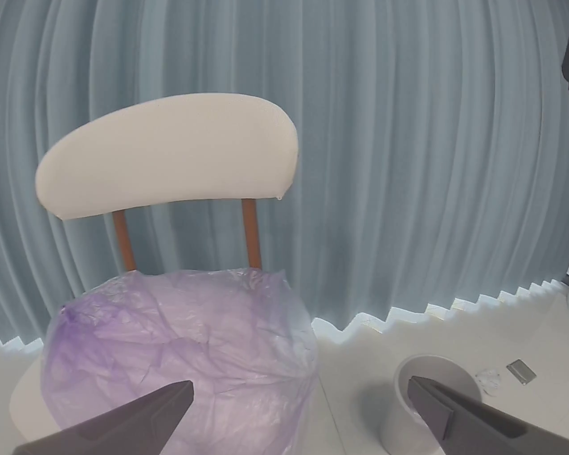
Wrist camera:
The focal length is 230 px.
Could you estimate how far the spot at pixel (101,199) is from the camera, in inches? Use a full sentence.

From the lens, the spot at pixel (101,199) is about 14.7 in away.

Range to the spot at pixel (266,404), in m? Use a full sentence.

The camera sees the spot at pixel (266,404) at a depth of 0.190 m.

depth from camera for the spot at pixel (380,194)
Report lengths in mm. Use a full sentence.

The estimated depth of the spot at pixel (380,194) from the camera is 776 mm.

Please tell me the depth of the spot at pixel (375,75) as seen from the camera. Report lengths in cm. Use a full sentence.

The range from the camera to the spot at pixel (375,75) is 60.5 cm.

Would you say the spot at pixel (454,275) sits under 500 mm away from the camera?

No.

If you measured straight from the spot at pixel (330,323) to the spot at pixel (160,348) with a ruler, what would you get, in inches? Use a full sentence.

The distance separating the spot at pixel (330,323) and the spot at pixel (160,348) is roughly 28.7 in.

